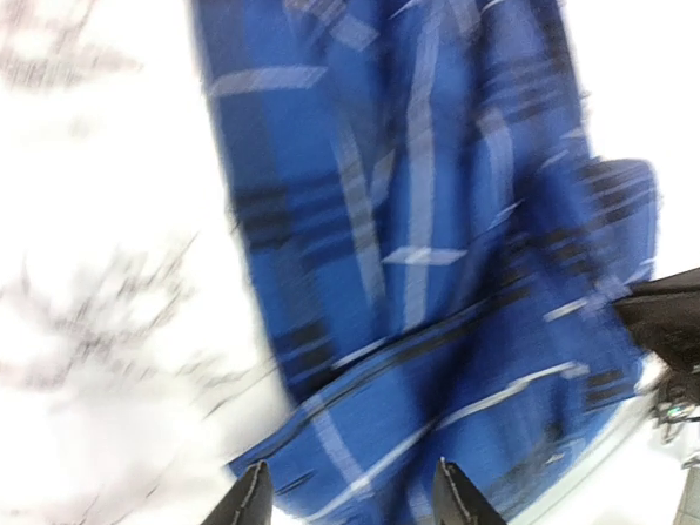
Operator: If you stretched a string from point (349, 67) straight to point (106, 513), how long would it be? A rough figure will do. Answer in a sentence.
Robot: The 3D distance between point (349, 67) and point (106, 513) comes to 235 millimetres.
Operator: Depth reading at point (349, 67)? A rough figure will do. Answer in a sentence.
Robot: Looking through the camera, point (349, 67) is about 174 millimetres away.
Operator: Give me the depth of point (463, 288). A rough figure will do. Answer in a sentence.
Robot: The distance between the lens and point (463, 288) is 183 millimetres.
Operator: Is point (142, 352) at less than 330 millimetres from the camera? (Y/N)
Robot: Y
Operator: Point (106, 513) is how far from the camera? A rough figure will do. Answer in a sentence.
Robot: Along the camera's viewing axis, point (106, 513) is 129 millimetres out.
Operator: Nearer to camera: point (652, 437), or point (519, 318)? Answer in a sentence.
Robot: Of point (652, 437) and point (519, 318), the lower depth value goes to point (519, 318).
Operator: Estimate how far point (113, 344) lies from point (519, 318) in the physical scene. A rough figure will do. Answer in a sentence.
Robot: The straight-line distance between point (519, 318) and point (113, 344) is 172 millimetres.
